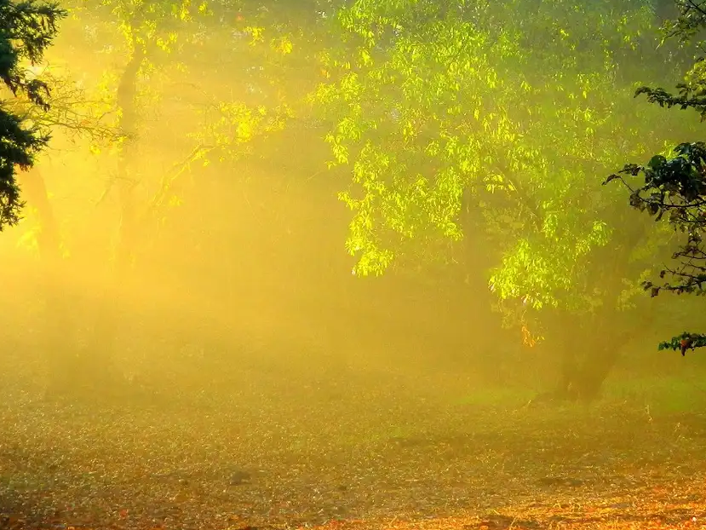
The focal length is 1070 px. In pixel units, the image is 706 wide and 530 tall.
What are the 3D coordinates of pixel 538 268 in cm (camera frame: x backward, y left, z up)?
(-2166, -374, -5)

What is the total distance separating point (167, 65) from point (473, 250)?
1027 centimetres

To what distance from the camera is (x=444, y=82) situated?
861 inches

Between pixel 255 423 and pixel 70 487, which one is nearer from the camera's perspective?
pixel 70 487

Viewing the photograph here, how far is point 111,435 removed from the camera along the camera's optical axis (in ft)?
76.7

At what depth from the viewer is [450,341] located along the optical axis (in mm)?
34728

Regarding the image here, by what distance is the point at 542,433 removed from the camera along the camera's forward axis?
23.1 m

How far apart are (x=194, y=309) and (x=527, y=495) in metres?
21.5

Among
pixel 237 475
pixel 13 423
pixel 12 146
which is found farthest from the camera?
pixel 13 423

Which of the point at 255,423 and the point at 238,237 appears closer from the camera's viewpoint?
the point at 255,423

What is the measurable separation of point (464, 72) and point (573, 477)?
323 inches

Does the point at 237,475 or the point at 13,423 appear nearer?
the point at 237,475

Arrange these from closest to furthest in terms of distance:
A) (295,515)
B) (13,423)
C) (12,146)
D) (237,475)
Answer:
(12,146) < (295,515) < (237,475) < (13,423)

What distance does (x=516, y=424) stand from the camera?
24.2 metres

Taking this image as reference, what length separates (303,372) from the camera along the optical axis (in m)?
32.0

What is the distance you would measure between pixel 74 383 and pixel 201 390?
351cm

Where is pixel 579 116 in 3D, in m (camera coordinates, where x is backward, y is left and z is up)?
(-20.50, -4.39, 2.88)

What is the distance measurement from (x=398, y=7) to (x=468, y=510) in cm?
1163

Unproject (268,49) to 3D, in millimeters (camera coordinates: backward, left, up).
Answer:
(-29205, 2330, 5942)

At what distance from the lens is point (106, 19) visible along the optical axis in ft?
92.1

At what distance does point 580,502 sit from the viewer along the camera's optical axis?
1691 centimetres

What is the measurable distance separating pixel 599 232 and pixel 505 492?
5712mm

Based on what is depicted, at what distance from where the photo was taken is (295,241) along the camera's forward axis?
3691 cm
